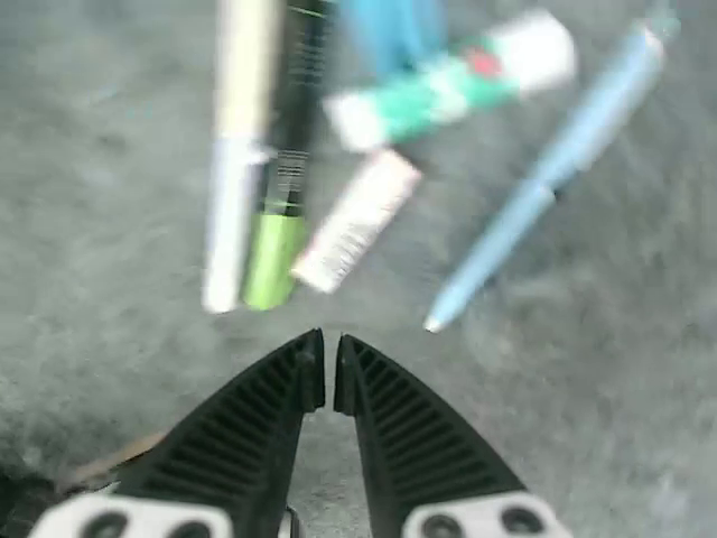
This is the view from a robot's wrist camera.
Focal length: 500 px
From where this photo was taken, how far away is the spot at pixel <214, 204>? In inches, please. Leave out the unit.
7.7
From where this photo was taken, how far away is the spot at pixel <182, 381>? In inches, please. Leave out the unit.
8.7
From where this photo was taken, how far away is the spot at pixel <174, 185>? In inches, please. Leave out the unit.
7.6
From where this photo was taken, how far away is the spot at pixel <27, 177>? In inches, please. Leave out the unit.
7.5
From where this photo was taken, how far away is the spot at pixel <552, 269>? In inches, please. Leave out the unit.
8.3
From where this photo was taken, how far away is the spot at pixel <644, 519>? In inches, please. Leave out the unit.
10.1
